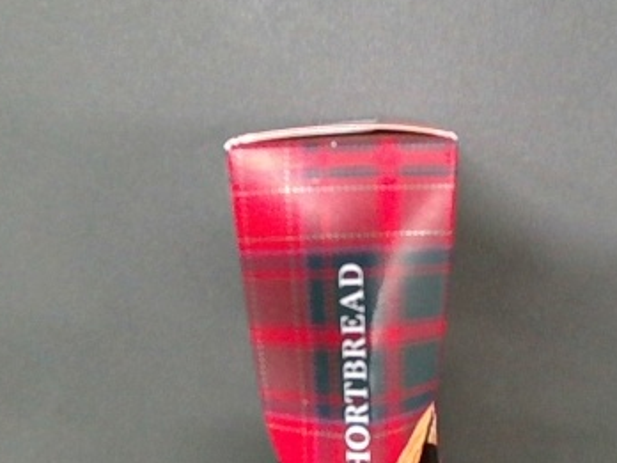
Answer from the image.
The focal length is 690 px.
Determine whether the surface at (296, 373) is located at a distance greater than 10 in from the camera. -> No.
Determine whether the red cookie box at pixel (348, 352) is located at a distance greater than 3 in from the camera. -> Yes.
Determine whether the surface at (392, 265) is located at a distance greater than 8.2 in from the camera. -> No.
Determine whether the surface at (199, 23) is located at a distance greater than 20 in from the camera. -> No.
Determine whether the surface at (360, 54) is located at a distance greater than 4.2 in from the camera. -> Yes.
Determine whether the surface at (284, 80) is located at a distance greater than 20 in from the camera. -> No.
